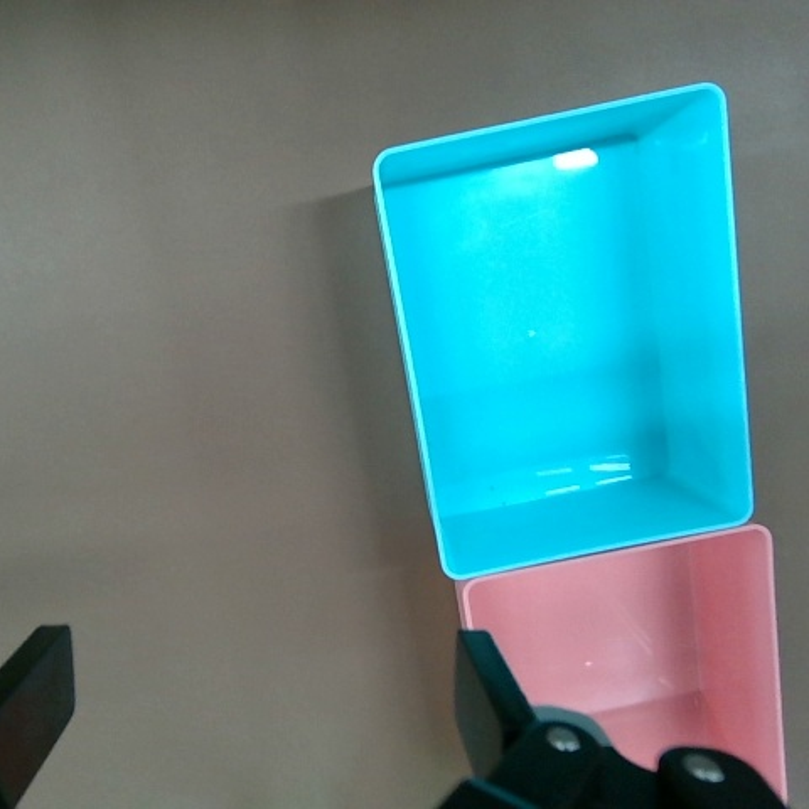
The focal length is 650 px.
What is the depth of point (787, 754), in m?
0.641
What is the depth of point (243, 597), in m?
0.609
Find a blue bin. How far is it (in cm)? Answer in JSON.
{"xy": [563, 257], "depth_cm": 55.0}
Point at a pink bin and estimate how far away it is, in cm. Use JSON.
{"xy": [653, 639], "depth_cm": 61.4}
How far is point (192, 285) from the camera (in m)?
0.554
